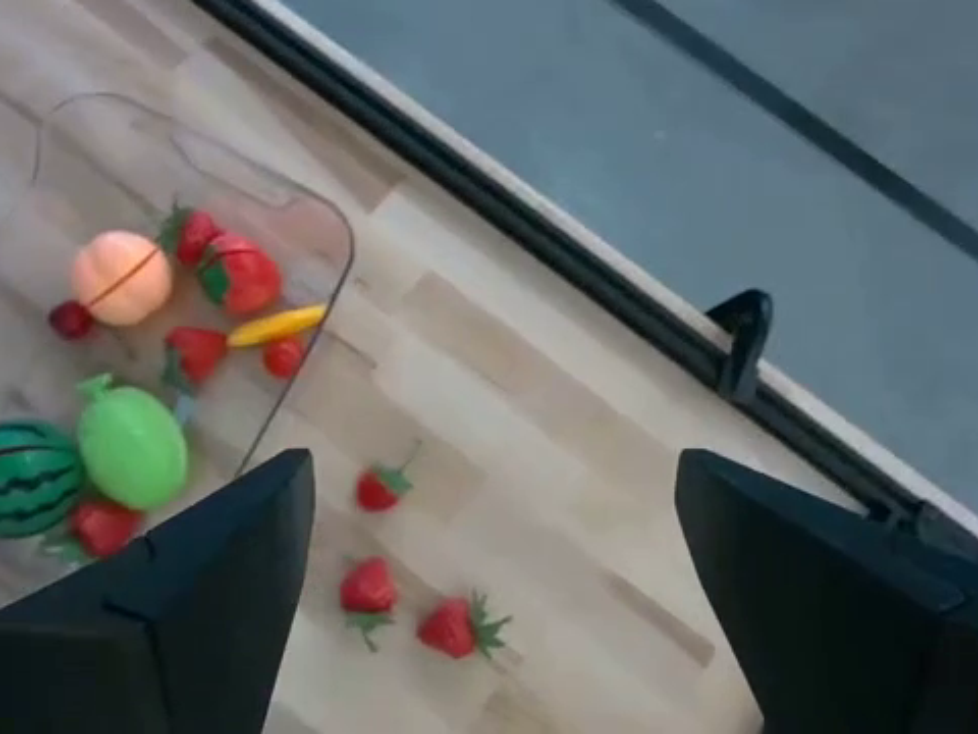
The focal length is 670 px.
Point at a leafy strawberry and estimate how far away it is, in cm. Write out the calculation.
Location: (457, 631)
Edges: (435, 610), (504, 645)
Size in pixels = sqrt((504 - 435)^2 + (645 - 610)^2) = 77 px
Real size ≈ 4.4 cm
Distance = focal length * real size / size in pixels = 670 * 4.4 / 77 = 38.3 cm
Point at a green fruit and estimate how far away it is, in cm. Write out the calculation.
Location: (131, 435)
Edges: (132, 388), (132, 506)
Size in pixels = 506 - 388 = 118 px
Real size ≈ 6.6 cm
Distance = focal length * real size / size in pixels = 670 * 6.6 / 118 = 37.5 cm
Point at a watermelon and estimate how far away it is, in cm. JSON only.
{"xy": [13, 476], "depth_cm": 32.7}
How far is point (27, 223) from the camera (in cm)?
41.8
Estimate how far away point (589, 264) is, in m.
0.451
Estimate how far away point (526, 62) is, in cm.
152.2
